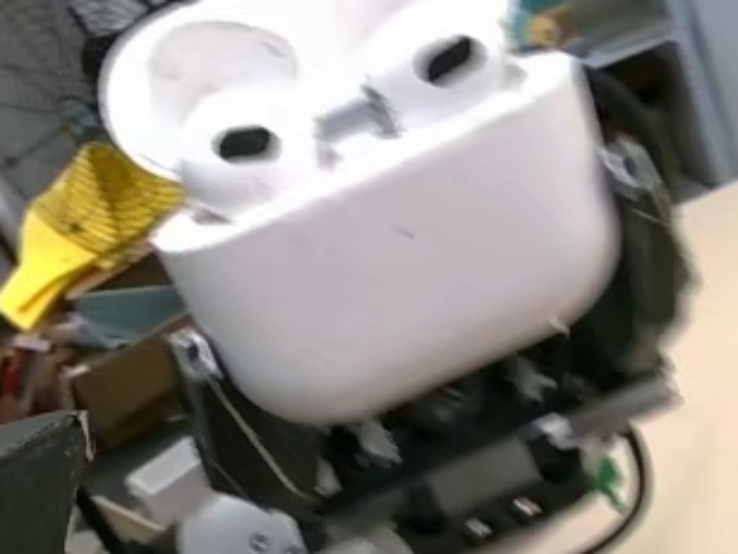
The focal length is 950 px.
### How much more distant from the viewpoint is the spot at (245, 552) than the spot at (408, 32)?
~16.5 cm.

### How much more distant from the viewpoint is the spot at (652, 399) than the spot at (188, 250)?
~5.3 cm.

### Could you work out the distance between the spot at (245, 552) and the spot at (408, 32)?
~20.3 cm.

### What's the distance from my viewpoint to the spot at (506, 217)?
~10.7 cm.

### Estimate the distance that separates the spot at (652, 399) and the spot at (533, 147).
~7.4 cm.

